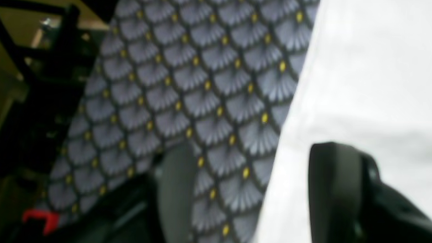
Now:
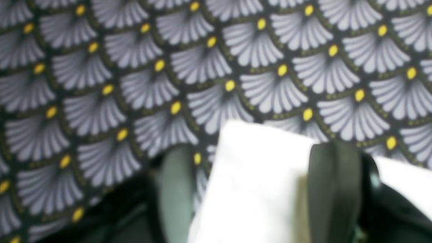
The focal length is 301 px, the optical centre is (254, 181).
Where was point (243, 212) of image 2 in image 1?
out of view
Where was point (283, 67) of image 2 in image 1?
out of view
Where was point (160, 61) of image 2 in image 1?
out of view
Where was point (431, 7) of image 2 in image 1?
out of view
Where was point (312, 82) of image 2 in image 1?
out of view
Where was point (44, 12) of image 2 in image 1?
out of view
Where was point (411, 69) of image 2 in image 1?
out of view
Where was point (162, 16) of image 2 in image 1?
out of view
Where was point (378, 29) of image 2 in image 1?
out of view
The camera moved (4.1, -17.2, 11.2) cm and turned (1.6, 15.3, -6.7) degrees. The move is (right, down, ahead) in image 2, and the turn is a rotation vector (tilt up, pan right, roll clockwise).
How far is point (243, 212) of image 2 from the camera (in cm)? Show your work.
In image 1: out of view, so can't triangulate
Depth by eye ≈ 12.7 cm
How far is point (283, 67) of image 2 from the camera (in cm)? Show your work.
In image 1: out of view, so can't triangulate
Depth by eye ≈ 14.9 cm
